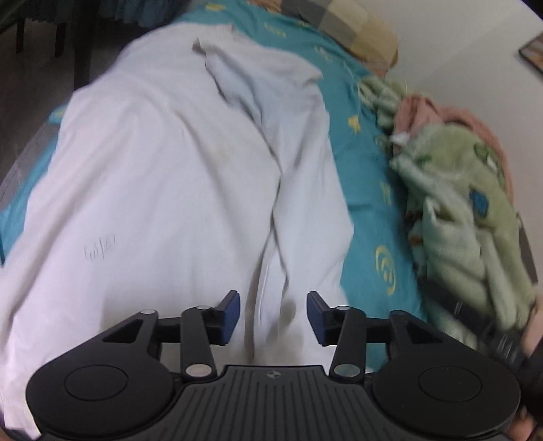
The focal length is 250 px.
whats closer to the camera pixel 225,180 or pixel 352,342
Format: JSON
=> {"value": "pixel 352,342"}
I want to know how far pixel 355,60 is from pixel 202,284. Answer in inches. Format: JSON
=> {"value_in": 38.5}
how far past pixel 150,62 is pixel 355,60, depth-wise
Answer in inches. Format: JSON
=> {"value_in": 18.9}
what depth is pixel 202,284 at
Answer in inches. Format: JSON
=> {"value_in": 8.1}
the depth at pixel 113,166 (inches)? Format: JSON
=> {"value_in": 7.9}
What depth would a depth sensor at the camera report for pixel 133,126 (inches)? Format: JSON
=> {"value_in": 8.8}
